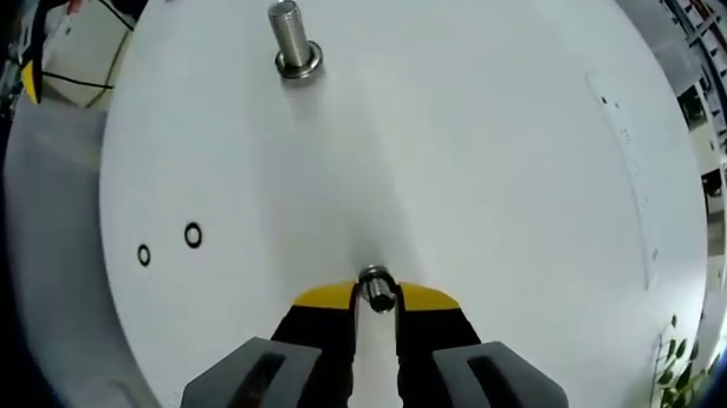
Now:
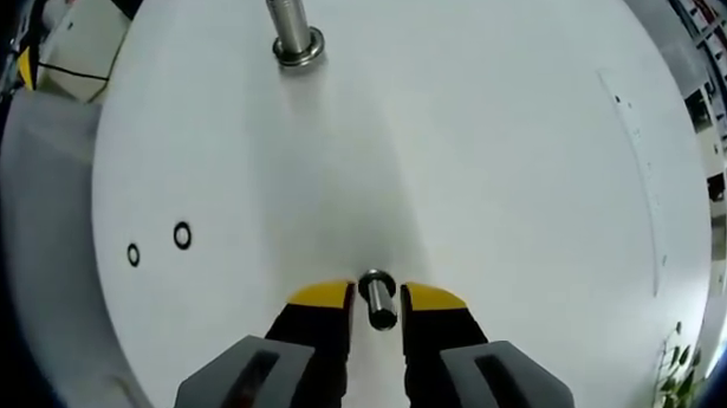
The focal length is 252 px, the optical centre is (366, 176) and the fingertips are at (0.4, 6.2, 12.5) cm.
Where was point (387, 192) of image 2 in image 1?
[382, 195]
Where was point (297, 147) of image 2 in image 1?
[298, 154]
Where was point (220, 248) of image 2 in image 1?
[227, 249]
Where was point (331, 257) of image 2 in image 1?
[331, 256]
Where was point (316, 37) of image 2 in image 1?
[315, 51]
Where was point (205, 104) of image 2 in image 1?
[211, 113]
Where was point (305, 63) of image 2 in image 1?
[305, 76]
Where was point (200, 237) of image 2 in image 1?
[210, 237]
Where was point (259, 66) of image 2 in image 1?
[261, 78]
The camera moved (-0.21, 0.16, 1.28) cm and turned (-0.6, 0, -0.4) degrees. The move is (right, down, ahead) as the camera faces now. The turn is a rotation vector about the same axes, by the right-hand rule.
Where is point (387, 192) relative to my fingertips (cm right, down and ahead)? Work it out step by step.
Same point in image 1: (382, 195)
Lens distortion: small
With the camera's turn undone = (382, 195) rotated by (0.6, 0, 0.4) degrees = (382, 192)
Shift in x = 382 - 387 = -5 px, too small to triangulate
Depth by eye: about 14.3 cm
Right of the camera = (x - centre x) * depth / focal length = (387 - 366) * 14.3 / 252 = 1.2 cm
Down from the camera = (y - centre y) * depth / focal length = (192 - 176) * 14.3 / 252 = 0.9 cm
Offset = (right, down, depth) - fingertips = (1.2, 0.9, 14.3) - (0.4, 6.2, 12.5) = (0.8, -5.3, 1.8) cm
Between the fingers? no
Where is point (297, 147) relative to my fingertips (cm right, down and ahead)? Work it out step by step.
Same point in image 1: (298, 154)
Lens distortion: small
With the camera's turn undone = (298, 154) rotated by (0.6, 0, 0.4) degrees = (298, 151)
Shift in y = 151 - 147 = 4 px, too small to triangulate
Depth by eye: about 14.9 cm
Right of the camera = (x - centre x) * depth / focal length = (297 - 366) * 14.9 / 252 = -4.1 cm
Down from the camera = (y - centre y) * depth / focal length = (147 - 176) * 14.9 / 252 = -1.7 cm
Offset = (right, down, depth) - fingertips = (-4.1, -1.7, 14.9) - (0.4, 6.2, 12.5) = (-4.5, -7.9, 2.4) cm
Between the fingers? no
